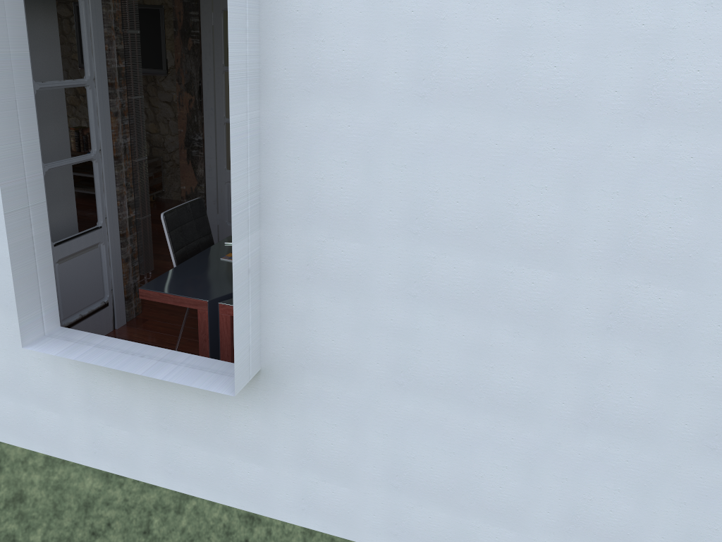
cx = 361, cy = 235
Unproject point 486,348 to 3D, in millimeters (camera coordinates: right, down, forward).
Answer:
(426, 380, 2113)

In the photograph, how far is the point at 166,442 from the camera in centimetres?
269

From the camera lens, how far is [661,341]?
193cm

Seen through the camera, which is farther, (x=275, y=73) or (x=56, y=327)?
(x=56, y=327)

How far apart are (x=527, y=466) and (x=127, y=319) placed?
300 cm

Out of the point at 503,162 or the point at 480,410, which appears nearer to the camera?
the point at 503,162

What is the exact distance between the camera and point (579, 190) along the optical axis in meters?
1.88

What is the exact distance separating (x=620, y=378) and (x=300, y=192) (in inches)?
48.0

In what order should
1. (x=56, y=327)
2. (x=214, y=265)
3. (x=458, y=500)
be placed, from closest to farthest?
1. (x=458, y=500)
2. (x=56, y=327)
3. (x=214, y=265)

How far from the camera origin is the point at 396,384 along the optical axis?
7.42ft

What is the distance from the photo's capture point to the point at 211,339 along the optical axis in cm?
313

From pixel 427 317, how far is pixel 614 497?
2.89ft

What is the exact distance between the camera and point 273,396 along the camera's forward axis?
2.44m

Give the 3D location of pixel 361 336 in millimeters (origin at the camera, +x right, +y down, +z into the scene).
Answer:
(1, 361, 2248)

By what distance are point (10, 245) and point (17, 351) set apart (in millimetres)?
688

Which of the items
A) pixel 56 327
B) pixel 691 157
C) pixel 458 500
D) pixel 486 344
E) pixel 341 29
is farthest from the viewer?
pixel 56 327

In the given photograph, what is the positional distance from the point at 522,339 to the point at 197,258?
2.14 metres

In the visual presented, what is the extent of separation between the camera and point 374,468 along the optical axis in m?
2.40

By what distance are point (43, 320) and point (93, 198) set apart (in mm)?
4922

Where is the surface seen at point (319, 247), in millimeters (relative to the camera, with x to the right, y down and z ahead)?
(-145, 40, 2196)

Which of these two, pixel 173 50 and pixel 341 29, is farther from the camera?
pixel 173 50

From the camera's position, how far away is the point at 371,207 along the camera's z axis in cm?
210

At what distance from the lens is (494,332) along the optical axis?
6.85 feet
